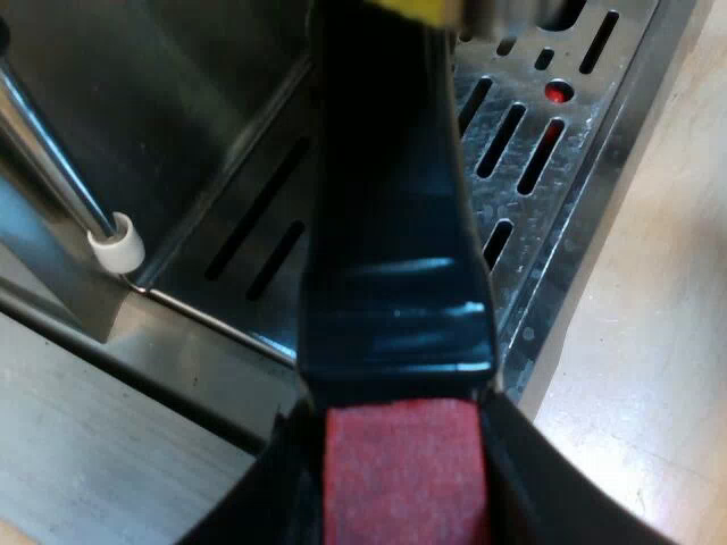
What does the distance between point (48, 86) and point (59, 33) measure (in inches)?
0.48

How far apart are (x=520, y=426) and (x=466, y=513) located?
2.0 centimetres

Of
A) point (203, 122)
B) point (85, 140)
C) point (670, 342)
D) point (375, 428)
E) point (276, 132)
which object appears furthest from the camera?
point (670, 342)

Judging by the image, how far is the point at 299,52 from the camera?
0.267 meters

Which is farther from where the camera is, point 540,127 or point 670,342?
point 670,342

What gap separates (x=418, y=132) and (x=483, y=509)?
0.054 m

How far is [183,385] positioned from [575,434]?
0.480 ft

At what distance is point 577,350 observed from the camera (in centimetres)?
27.9

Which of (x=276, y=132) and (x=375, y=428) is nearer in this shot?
(x=375, y=428)

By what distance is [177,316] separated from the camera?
0.225 metres

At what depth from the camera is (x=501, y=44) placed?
0.906 feet

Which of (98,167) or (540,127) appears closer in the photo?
(98,167)

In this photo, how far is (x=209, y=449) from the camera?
8.30 inches

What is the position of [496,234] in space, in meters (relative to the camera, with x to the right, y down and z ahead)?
(0.043, -0.019, 0.240)

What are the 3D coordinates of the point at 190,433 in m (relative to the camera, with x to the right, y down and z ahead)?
(-0.056, 0.044, 0.213)

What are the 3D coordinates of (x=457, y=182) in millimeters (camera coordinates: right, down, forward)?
(12, -16, 100)

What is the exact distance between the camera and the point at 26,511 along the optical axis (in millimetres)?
203

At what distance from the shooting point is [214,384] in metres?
0.218

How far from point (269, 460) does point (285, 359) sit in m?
0.127

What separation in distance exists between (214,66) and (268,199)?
0.156 feet

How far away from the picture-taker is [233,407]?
8.50 inches

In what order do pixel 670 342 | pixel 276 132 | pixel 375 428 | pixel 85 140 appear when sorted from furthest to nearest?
pixel 670 342 → pixel 276 132 → pixel 85 140 → pixel 375 428

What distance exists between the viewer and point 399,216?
0.097 m
